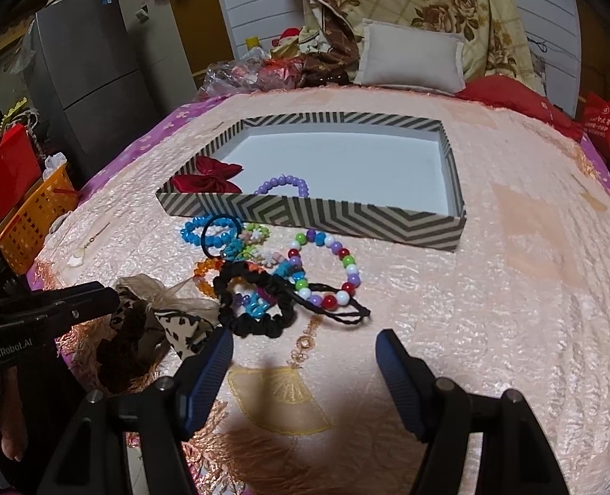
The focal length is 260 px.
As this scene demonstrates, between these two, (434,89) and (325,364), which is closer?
(325,364)

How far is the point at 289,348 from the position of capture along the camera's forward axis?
0.524 ft

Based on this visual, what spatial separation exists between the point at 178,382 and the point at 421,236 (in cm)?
18.9

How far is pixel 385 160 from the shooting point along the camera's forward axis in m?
0.299

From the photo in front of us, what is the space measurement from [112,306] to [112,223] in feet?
0.889

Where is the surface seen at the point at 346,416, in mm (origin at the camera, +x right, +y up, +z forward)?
(24, -97, 123)

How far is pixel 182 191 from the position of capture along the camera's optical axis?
26.3cm

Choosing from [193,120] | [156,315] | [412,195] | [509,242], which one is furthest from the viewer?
[193,120]

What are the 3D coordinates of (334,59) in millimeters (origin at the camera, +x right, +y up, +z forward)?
(110, 713, 778)

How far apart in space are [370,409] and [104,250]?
14.64 inches

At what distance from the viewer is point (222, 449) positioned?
0.374 feet

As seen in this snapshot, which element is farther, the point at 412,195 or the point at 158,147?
the point at 158,147

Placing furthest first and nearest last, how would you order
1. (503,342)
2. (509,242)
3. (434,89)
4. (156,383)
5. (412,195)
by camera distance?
1. (434,89)
2. (412,195)
3. (509,242)
4. (503,342)
5. (156,383)

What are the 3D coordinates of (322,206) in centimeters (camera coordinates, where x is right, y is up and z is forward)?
(1.4, 3.3, 20.4)

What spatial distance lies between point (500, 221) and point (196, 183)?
33.9 cm

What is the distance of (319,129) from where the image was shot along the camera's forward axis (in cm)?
38.1

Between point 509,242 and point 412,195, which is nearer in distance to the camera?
point 509,242

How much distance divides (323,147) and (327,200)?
0.586ft

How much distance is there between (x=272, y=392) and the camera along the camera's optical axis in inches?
5.51

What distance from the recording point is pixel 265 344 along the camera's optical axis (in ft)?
0.539

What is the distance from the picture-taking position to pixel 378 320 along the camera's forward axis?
0.164 metres

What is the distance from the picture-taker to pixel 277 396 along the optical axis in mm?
138

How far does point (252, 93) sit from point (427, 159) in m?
0.662
